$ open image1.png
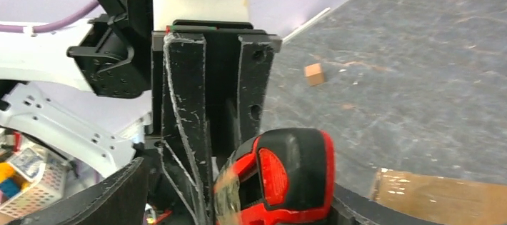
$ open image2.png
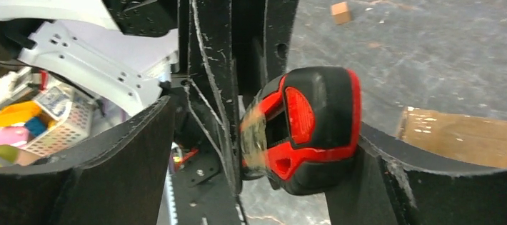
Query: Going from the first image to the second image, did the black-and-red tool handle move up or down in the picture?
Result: up
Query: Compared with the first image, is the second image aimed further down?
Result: yes
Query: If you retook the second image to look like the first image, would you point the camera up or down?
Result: up
